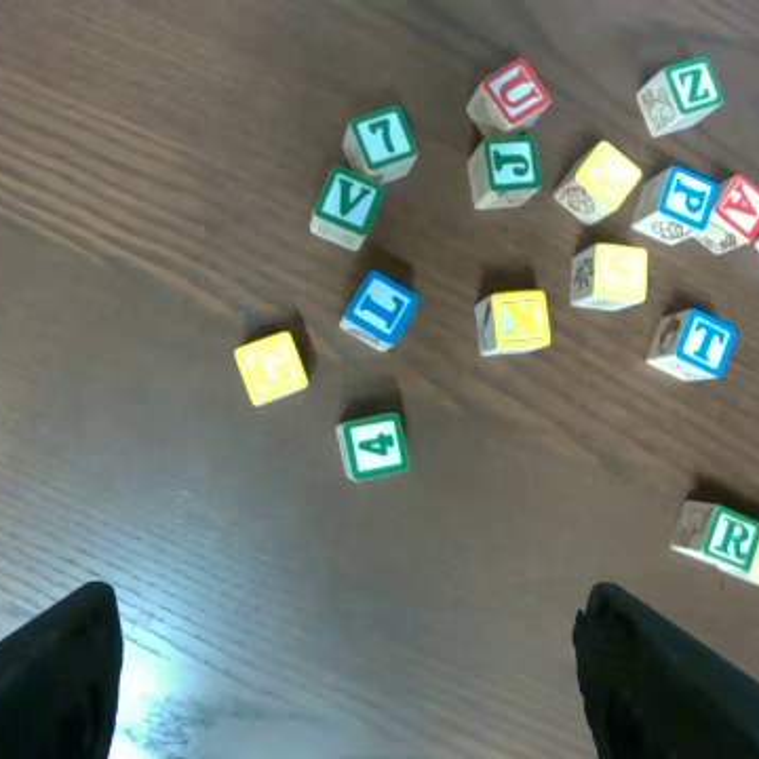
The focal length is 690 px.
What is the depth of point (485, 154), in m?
0.369
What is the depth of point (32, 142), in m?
0.371
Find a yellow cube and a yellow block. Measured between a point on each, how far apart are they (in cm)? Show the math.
Yellow cube: pixel (270, 367), depth: about 34.6 cm
Yellow block: pixel (608, 171), depth: about 37.6 cm
Difference in the image plane: about 21.2 cm
Depth difference = 37.6 - 34.6 = 3.0 cm
Straight-line distance = sqrt(difference in the image plane^2 + depth difference^2) = sqrt(21.2^2 + 3.0^2) = 21.4 cm
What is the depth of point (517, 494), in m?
0.388
